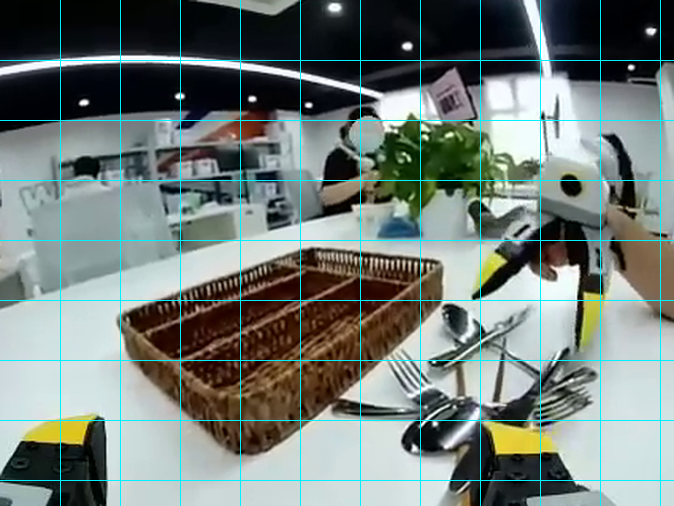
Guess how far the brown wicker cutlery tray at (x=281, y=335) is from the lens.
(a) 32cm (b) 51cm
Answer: a
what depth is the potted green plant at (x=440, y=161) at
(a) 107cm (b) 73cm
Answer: b
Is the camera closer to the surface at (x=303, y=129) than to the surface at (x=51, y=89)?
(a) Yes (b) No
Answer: b
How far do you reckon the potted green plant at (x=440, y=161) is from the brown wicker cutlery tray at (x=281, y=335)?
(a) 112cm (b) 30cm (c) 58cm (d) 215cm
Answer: c
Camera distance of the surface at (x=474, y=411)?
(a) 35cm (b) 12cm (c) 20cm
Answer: c
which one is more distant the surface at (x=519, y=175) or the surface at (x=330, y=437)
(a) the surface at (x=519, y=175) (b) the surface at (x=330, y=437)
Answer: a
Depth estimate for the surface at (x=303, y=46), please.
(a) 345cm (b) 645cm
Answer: a
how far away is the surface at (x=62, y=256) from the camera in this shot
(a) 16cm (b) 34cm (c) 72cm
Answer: c
